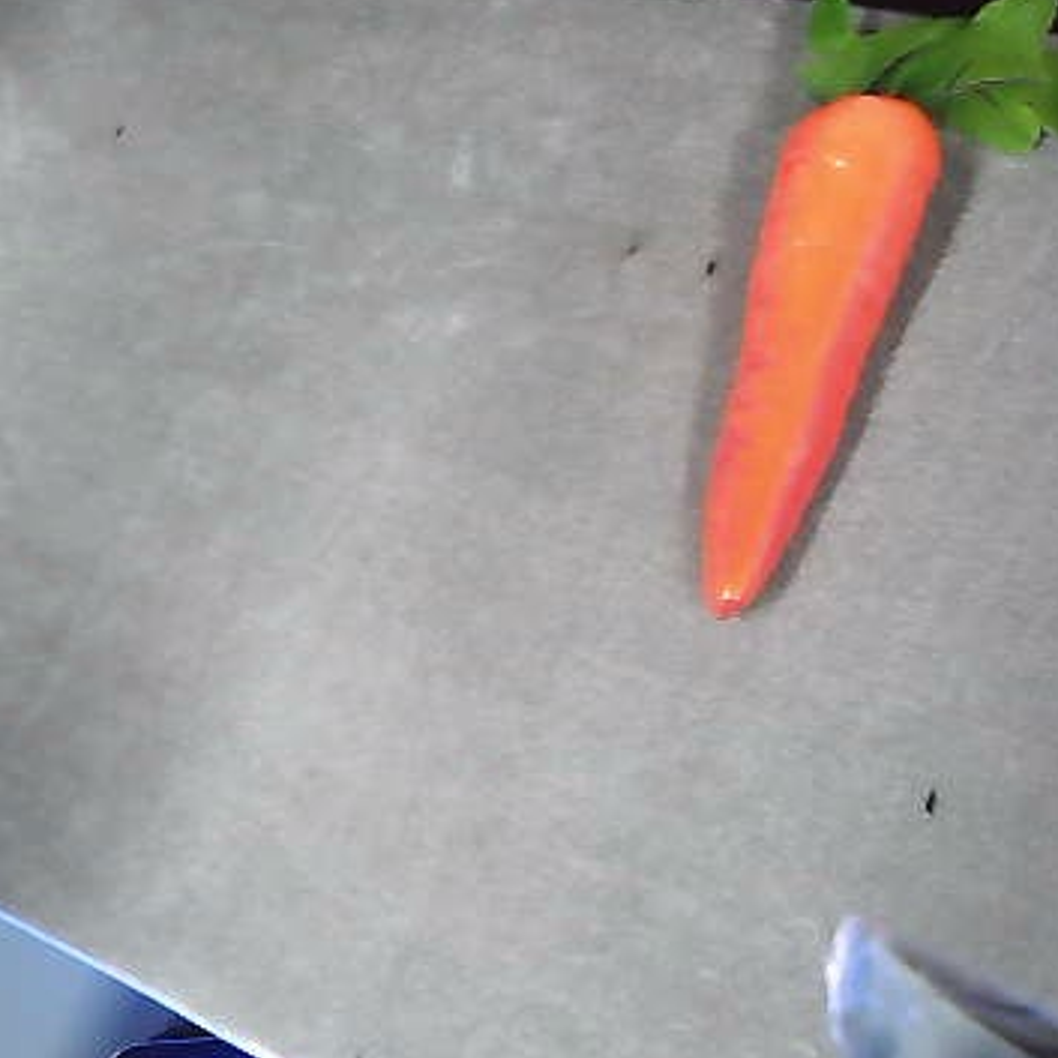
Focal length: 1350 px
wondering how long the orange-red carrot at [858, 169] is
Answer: 132 millimeters
